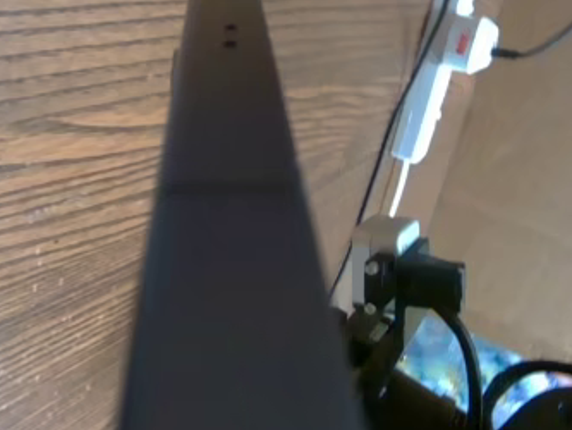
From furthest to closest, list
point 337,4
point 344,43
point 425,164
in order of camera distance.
point 425,164 → point 344,43 → point 337,4

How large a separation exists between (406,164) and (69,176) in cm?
46.9

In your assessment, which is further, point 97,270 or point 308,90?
point 308,90

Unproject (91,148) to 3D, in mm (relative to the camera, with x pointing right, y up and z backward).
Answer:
(-72, 24, -200)

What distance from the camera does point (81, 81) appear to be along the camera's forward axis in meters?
0.184

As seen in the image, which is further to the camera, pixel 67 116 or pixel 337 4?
pixel 337 4

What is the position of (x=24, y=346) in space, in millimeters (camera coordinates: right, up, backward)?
(-100, -50, -206)

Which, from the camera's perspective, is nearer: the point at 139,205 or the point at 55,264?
the point at 55,264

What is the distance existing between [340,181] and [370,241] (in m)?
0.196

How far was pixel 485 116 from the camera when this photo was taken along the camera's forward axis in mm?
927

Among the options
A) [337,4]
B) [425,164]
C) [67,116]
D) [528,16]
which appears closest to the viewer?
[67,116]

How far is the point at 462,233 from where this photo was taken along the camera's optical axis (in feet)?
3.234

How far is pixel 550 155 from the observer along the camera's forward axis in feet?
2.935

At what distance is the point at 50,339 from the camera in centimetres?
21.8

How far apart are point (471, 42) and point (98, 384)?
1.399 feet

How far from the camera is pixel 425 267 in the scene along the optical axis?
26.6 centimetres

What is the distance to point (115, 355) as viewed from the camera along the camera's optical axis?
265 millimetres

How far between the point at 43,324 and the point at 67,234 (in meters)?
0.038

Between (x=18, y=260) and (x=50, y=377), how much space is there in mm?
65

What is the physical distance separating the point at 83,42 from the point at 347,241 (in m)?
0.412

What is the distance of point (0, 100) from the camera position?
0.519 ft

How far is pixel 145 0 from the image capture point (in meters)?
0.196

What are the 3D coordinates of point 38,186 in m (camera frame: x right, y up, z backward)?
(-0.085, 0.010, -0.184)
